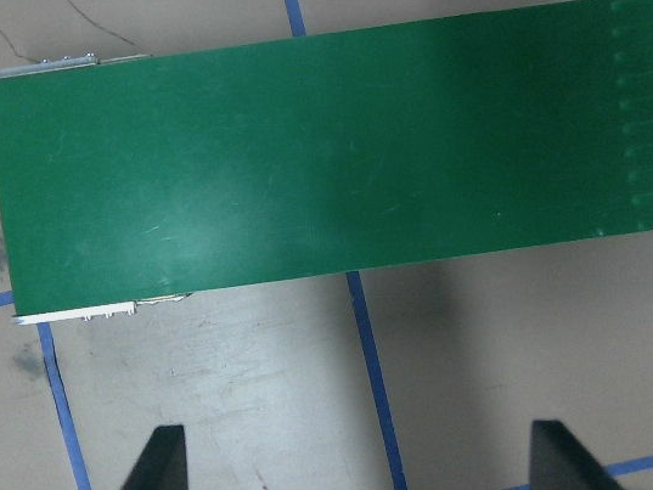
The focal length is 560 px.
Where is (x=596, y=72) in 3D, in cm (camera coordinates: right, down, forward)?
(16.9, -10.8, 35.4)

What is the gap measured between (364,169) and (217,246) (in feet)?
0.345

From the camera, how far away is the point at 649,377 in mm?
441

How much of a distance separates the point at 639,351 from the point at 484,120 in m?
0.228

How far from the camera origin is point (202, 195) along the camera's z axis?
1.162 feet

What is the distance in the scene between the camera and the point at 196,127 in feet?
1.154

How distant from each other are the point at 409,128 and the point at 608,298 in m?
0.214

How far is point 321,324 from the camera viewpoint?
0.432 meters

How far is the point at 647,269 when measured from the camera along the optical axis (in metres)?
0.433

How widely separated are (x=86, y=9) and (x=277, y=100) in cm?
18.0

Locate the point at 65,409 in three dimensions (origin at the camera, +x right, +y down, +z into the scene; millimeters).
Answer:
(-203, 127, 434)

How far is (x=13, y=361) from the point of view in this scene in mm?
431

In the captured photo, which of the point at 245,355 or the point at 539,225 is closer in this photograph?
the point at 539,225

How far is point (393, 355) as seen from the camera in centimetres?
43.5

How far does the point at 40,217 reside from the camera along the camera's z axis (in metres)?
0.353

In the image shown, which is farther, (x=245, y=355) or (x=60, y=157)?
(x=245, y=355)

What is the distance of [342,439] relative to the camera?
44.0cm

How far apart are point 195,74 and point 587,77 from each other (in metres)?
0.246

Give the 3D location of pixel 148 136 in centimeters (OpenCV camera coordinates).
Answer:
(-11.2, -6.8, 35.1)

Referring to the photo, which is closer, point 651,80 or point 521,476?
point 651,80

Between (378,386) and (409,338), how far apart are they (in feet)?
0.143
